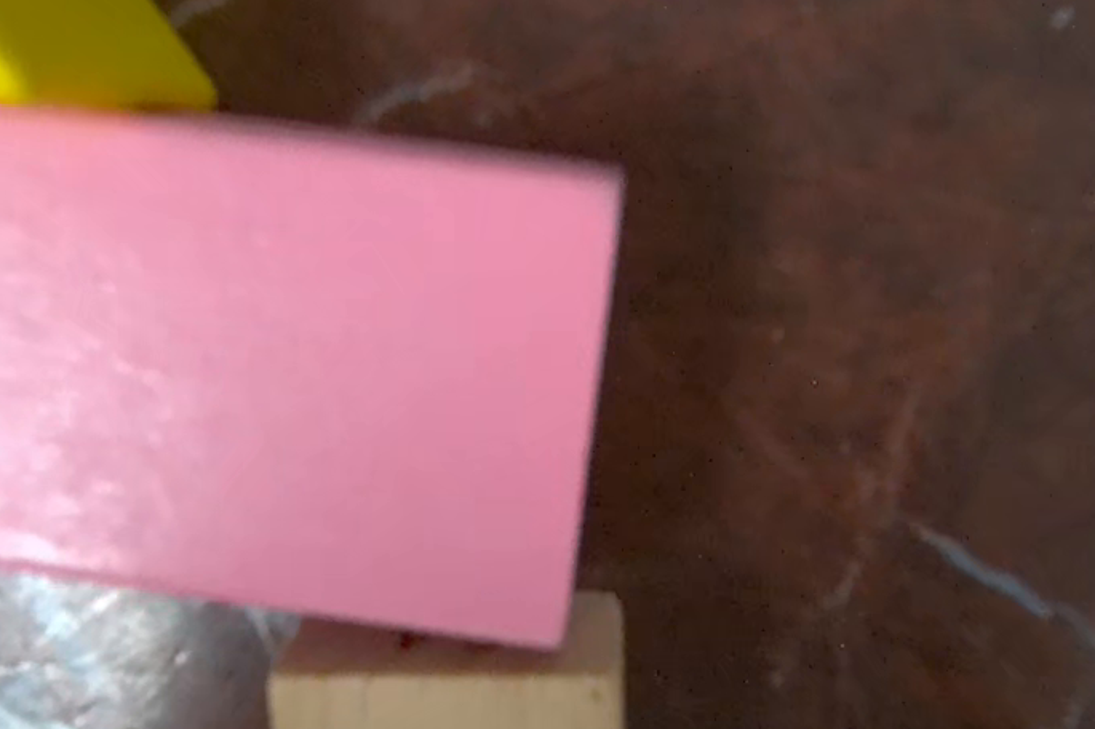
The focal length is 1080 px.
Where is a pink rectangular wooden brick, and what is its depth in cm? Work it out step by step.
Location: (178, 354)
Edges: (79, 575), (137, 117)
Span in pixels = √((137 - 79)² + (575 - 117)²) = 462 px
Actual span ≈ 2.9 cm
Depth = focal length × actual span / span in pixels = 1080 × 2.9 / 462 = 6.8 cm
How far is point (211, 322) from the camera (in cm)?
6.8
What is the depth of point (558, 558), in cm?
7.1
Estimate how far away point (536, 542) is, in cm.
7.0
